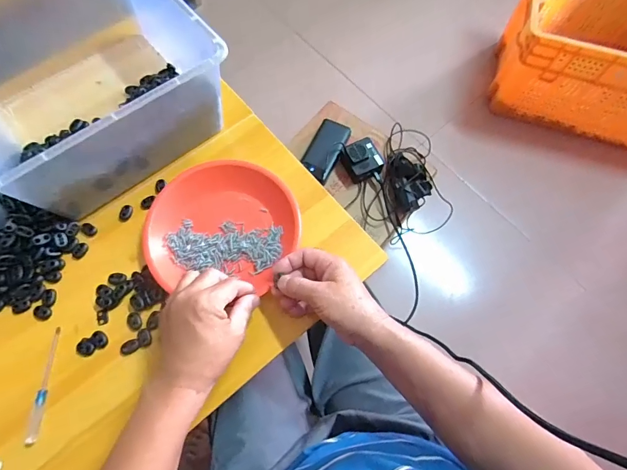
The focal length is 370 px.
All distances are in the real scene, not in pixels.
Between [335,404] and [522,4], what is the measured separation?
122.9cm

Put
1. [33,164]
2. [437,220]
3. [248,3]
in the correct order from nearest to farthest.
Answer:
1. [33,164]
2. [437,220]
3. [248,3]

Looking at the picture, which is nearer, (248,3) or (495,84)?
(495,84)

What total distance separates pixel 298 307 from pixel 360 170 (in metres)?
0.429

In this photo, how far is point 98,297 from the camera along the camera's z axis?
0.452 meters

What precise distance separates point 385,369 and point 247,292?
17.0cm

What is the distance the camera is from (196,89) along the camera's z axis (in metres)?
0.469

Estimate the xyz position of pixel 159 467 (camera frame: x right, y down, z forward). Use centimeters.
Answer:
(-13.1, 19.8, 31.7)

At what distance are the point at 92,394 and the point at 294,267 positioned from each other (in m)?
0.277

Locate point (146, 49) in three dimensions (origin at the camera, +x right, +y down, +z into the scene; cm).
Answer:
(-27.4, -30.5, 59.7)

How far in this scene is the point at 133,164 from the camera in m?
0.492

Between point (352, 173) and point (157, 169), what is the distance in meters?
0.432

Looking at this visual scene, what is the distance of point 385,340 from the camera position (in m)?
0.367

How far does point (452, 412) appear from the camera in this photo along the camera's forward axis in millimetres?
350

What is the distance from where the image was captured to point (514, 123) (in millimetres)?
1216

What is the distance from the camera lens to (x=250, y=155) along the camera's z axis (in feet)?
1.771

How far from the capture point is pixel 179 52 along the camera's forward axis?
583 millimetres

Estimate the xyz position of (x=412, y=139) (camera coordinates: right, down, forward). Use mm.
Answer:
(305, -294, 1126)

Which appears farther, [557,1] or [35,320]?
[557,1]

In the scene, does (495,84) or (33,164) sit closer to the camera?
(33,164)

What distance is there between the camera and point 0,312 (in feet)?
1.482

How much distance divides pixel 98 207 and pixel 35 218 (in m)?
0.071

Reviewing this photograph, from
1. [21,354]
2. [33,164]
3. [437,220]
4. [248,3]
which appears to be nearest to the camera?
[33,164]
